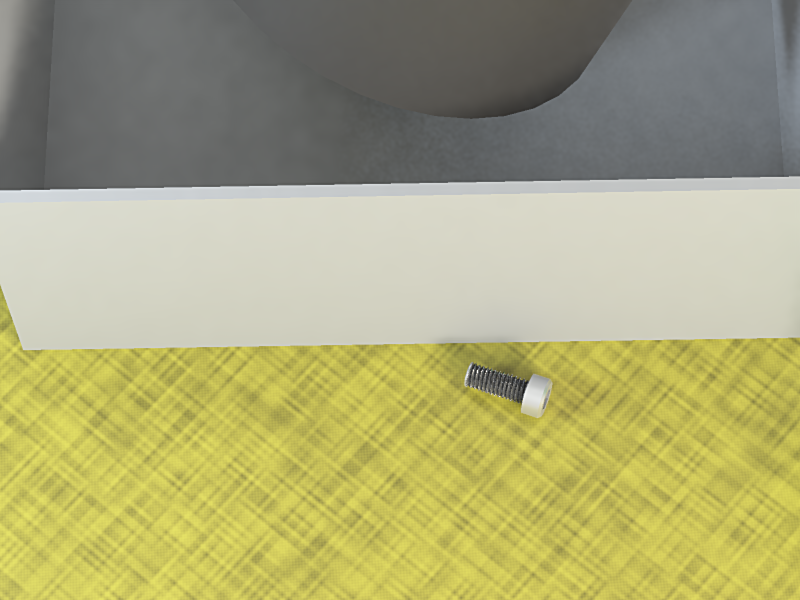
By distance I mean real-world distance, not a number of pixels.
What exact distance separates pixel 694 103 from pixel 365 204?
19.6 centimetres

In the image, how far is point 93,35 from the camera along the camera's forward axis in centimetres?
116.1

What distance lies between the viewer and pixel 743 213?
3.295ft

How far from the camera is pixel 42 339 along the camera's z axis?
43.12 inches

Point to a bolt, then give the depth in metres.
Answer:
(511, 388), 1.078 metres

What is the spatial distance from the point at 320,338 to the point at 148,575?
11.2cm

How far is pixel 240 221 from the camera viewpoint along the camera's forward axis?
1.009 metres

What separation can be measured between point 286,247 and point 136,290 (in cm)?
6.6

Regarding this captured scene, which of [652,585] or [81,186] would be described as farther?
[81,186]

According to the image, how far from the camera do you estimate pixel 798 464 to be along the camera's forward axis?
107.3cm

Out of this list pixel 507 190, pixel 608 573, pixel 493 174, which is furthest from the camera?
pixel 493 174

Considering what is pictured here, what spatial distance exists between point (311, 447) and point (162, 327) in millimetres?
72

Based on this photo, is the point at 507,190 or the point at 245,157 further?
the point at 245,157

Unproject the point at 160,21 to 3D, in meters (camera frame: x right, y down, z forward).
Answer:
(-0.097, -0.113, 1.163)

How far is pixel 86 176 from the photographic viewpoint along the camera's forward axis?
1133 millimetres

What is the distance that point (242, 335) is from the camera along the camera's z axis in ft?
3.584

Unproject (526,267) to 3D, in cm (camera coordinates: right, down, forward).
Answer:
(4.6, -1.2, 104.2)

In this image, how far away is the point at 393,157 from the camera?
1.132 meters
